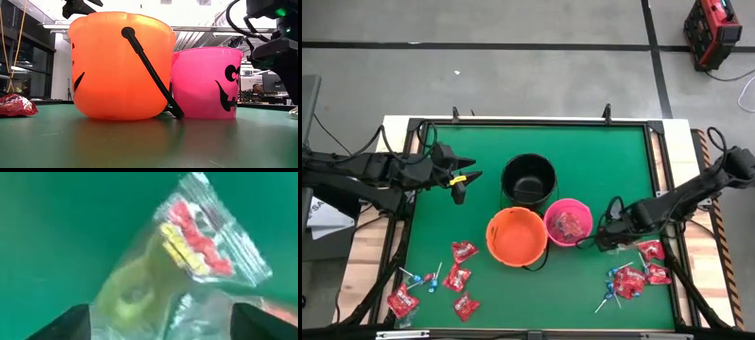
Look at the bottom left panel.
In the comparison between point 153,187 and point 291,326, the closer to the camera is point 291,326.
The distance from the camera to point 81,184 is 4.8 inches.
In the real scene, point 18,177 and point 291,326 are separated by 3.7 inches, point to point.
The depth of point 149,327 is 5.4 inches.
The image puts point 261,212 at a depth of 4.8 inches.
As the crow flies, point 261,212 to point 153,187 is 1.4 inches.
